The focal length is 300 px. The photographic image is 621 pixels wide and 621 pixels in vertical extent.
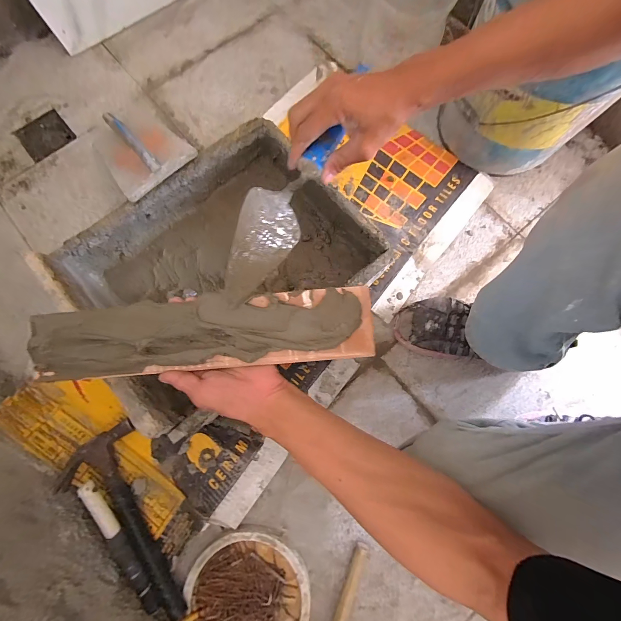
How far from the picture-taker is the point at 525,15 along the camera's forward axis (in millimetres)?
272

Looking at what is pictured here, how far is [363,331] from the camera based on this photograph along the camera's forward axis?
33.3cm

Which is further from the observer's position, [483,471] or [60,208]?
[60,208]

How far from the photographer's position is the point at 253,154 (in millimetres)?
601

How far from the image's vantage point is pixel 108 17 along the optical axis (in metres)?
0.714

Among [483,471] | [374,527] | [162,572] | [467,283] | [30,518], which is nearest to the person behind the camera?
[374,527]

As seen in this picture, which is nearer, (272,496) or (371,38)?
(272,496)

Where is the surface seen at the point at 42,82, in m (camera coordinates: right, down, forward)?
(-0.634, -0.540, 0.706)

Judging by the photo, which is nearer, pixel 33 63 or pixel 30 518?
pixel 30 518

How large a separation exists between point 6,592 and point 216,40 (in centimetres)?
106.6

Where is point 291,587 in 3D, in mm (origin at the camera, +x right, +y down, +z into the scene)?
(-32, 453, 489)

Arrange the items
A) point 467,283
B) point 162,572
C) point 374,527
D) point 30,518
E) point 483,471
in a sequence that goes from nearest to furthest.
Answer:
point 374,527 → point 483,471 → point 30,518 → point 162,572 → point 467,283

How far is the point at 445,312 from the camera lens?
546 mm

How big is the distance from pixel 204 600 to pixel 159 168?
71.6 cm

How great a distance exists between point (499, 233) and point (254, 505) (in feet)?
2.320

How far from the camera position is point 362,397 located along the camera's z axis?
0.557 m

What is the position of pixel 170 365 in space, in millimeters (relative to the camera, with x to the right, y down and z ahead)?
(-158, 62, 336)

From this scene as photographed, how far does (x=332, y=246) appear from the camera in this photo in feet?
1.947

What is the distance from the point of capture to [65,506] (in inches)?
18.59

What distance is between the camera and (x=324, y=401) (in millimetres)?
549

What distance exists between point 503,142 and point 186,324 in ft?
2.107

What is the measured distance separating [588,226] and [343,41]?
0.786m

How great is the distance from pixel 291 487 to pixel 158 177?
0.593m
